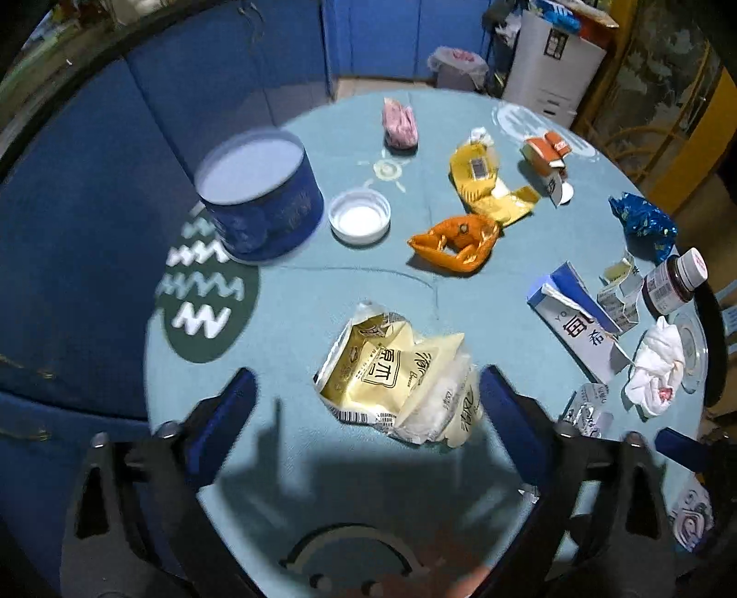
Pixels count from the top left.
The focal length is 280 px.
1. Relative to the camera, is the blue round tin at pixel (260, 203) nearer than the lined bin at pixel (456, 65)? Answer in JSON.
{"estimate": true}
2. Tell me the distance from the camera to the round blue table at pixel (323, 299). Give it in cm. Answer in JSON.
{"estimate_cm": 16.7}
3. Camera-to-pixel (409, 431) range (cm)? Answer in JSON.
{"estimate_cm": 12.0}
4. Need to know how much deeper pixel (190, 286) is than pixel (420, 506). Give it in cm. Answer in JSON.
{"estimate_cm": 5.2}
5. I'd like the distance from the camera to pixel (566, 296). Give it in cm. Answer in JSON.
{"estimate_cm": 15.5}
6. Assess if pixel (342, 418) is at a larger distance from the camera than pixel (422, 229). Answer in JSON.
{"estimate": false}
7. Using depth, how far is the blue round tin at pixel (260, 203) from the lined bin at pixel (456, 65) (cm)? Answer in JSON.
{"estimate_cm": 152.6}
